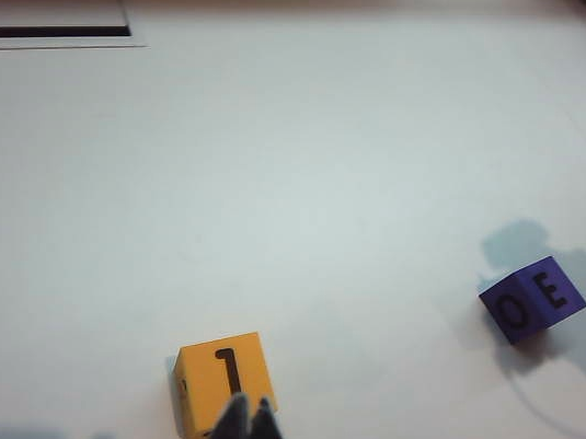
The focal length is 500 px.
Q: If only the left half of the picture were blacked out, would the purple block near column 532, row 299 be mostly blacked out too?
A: no
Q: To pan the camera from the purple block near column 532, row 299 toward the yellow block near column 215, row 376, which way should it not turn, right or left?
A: right
